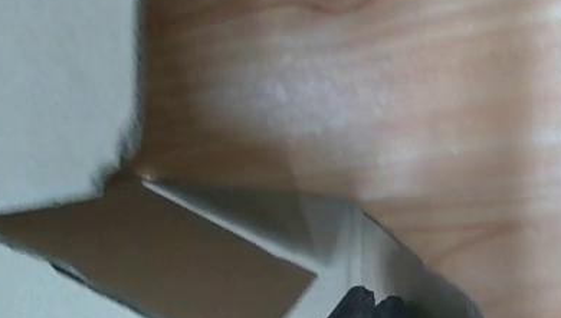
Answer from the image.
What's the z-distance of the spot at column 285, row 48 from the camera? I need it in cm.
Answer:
15.8 centimeters
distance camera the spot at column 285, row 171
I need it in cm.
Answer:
16.8 centimeters
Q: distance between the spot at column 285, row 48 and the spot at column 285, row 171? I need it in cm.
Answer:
3.2 centimeters
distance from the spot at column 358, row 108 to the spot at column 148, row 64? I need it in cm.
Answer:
5.6 centimeters
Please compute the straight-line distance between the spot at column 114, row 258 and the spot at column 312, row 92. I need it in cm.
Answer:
6.1 centimeters
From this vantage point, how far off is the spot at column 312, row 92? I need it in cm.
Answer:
15.9 centimeters
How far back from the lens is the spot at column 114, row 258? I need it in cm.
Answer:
14.9 centimeters
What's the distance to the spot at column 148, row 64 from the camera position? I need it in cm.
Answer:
17.2 centimeters
